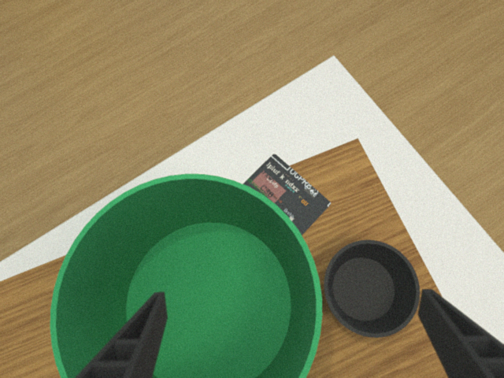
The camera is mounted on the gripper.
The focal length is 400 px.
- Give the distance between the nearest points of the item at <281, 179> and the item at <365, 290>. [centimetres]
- About 4.4 cm
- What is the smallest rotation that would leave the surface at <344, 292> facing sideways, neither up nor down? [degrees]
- About 90 degrees
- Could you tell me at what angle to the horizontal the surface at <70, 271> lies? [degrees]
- About 90 degrees
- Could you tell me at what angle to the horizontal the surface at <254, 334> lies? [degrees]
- About 0 degrees
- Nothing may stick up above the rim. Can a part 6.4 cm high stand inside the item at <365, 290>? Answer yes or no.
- No
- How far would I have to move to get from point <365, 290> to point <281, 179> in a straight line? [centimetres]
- About 14.5 cm
